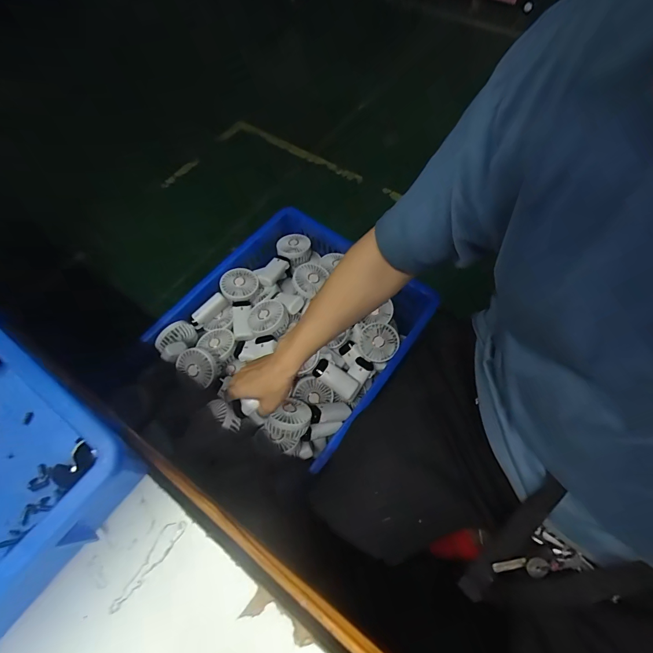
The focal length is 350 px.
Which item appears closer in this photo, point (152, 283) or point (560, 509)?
point (560, 509)

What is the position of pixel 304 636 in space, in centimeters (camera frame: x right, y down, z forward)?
(-1.5, 21.7, 24.7)

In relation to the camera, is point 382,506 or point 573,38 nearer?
point 573,38

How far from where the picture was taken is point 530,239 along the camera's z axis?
265 millimetres

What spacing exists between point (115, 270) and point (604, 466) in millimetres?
1542

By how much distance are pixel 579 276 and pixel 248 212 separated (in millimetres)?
1539

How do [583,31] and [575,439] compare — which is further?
[575,439]

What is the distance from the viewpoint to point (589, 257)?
0.230 m

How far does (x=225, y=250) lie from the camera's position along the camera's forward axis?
5.357 ft

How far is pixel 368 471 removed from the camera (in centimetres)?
46.6

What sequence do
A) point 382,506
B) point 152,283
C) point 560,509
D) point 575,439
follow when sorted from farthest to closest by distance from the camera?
1. point 152,283
2. point 382,506
3. point 560,509
4. point 575,439

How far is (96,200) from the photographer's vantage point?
3.879 ft

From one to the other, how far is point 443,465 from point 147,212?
4.597ft

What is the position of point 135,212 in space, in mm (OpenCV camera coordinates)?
(-726, -433, 1343)

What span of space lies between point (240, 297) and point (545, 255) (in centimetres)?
70.2

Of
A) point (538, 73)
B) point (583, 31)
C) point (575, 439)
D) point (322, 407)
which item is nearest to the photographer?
point (583, 31)

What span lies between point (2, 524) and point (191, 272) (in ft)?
4.592

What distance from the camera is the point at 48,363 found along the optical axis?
28.35 inches

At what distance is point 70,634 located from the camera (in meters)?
0.253

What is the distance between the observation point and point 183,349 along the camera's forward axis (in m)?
0.753

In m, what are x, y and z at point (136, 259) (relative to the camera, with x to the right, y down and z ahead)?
(-0.759, -0.268, 1.413)

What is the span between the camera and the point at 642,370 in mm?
241

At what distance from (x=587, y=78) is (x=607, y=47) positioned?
0.044 ft
